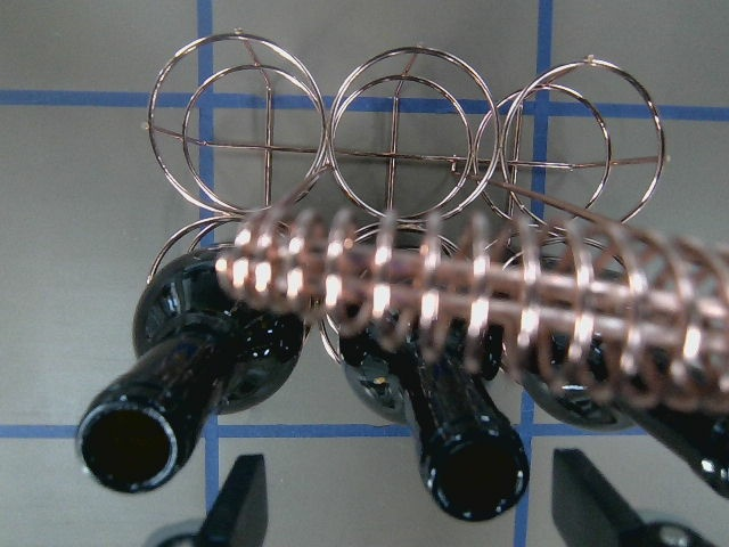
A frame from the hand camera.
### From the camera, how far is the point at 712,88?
37.5 centimetres.

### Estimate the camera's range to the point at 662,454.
40.8 centimetres.

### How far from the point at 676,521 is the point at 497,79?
37.1 centimetres.

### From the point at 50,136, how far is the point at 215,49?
12.9 centimetres.

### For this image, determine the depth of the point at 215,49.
35.8 centimetres.

